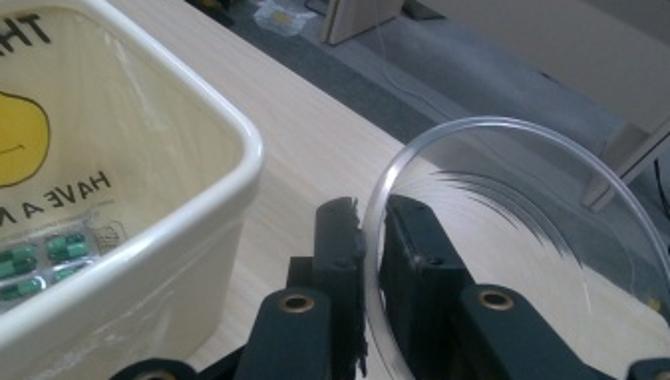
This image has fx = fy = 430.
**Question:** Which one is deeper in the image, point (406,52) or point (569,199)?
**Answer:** Point (406,52).

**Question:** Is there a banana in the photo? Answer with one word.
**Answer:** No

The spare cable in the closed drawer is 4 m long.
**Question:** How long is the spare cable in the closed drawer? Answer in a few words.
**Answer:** 4 m

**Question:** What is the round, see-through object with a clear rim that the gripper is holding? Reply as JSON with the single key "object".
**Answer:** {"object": "clear plastic lid or dish"}

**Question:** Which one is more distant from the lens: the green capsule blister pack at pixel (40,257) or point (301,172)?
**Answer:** Point (301,172).

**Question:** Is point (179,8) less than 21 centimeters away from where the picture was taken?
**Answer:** No.

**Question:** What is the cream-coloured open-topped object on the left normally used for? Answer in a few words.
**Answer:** Holding or storing things

